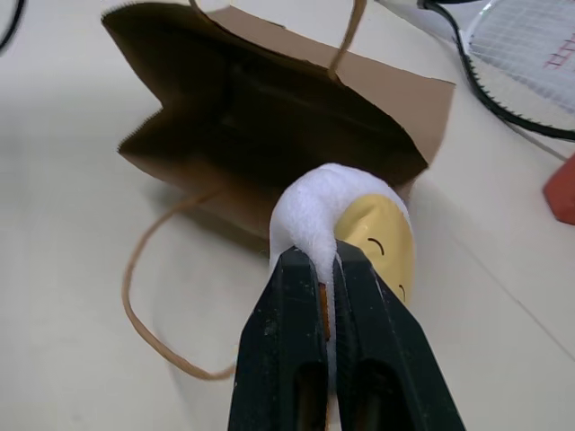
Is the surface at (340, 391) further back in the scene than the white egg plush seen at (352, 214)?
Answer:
No
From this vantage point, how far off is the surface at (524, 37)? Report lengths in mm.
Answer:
504 mm or so.
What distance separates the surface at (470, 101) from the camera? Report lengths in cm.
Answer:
It's about 47.0 cm away.
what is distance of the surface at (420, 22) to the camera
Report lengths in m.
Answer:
Its depth is about 0.594 m.
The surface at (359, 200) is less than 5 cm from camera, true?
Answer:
No
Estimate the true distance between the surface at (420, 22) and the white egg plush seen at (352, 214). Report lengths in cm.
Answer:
~61.7 cm
